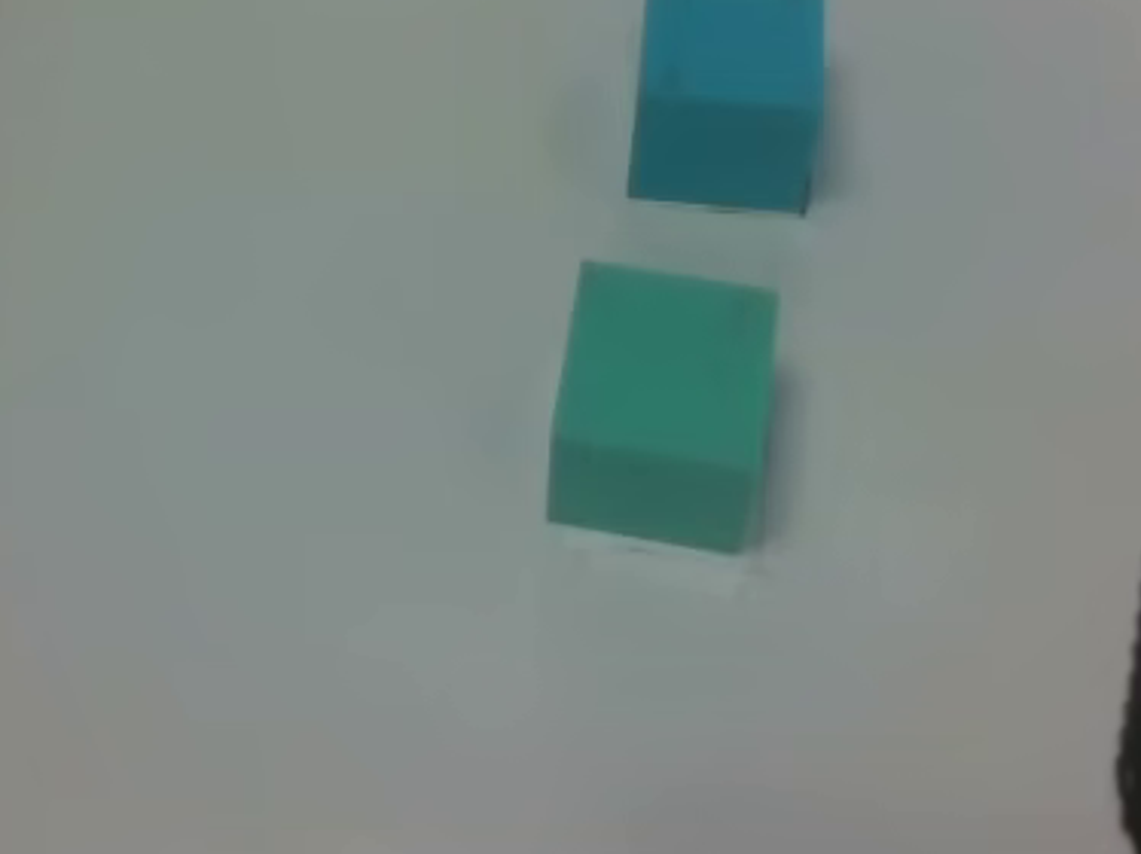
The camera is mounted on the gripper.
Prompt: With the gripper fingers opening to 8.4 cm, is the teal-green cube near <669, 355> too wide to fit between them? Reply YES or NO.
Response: NO.

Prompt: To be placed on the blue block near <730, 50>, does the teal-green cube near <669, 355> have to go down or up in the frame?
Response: up

